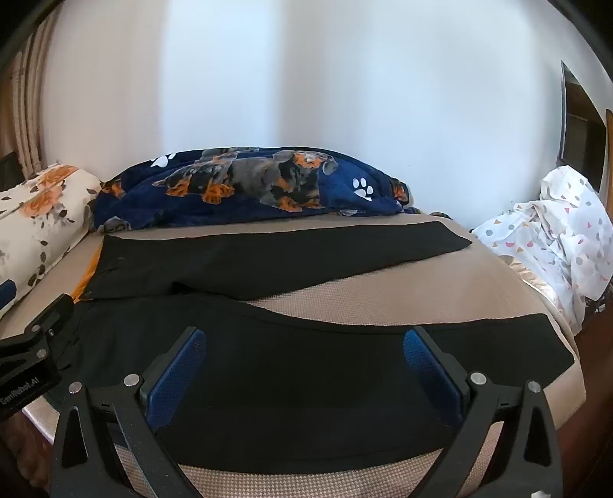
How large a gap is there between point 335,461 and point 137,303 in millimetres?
312

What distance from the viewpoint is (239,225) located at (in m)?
0.528

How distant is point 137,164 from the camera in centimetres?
58.8

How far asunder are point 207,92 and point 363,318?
68.3 cm

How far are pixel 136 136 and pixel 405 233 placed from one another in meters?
0.829

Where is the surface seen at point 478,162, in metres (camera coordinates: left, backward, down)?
(-0.629, -0.658, -0.326)

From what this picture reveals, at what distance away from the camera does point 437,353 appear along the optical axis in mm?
78

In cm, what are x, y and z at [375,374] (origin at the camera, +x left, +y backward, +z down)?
(-7.4, -21.8, 13.2)

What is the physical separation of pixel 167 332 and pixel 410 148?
0.761 meters

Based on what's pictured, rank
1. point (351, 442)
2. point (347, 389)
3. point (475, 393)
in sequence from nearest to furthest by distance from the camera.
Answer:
point (475, 393) < point (351, 442) < point (347, 389)

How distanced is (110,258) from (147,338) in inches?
10.00

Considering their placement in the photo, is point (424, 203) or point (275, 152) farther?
point (424, 203)

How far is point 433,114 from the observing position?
0.581m

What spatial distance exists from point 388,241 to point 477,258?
228 millimetres

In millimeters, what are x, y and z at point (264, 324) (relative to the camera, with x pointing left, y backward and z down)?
(52, -274, 91)

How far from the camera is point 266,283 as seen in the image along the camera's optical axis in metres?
0.339

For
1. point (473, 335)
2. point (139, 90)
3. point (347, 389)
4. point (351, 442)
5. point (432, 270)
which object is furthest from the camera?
point (139, 90)

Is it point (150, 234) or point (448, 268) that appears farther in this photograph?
point (150, 234)

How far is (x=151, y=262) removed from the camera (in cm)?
35.9

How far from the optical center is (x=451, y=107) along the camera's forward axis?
56.5 centimetres

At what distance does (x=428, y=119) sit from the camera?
59.2cm

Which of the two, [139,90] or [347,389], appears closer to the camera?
[347,389]

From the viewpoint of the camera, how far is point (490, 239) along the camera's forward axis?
26.40 inches
